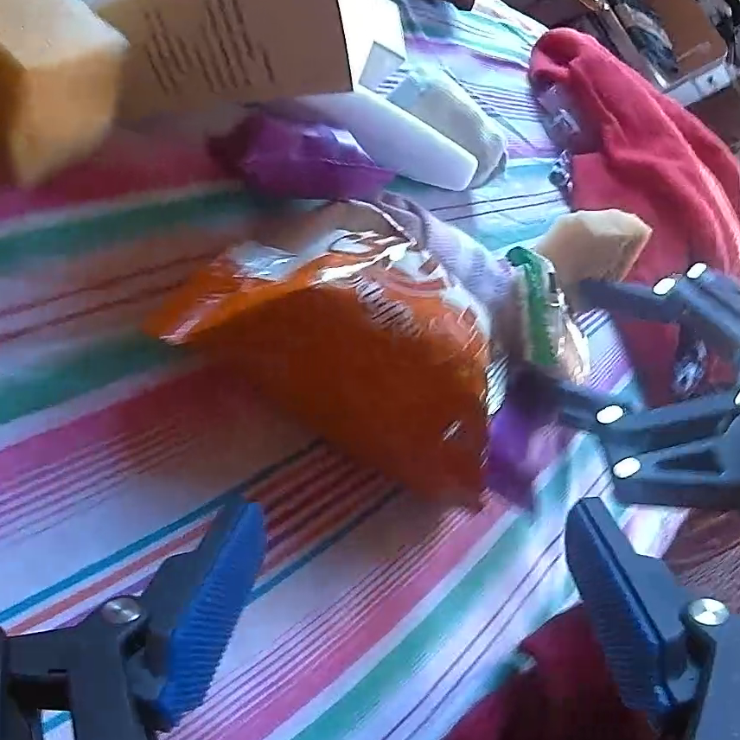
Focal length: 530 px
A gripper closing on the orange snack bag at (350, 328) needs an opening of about 9.3 cm.
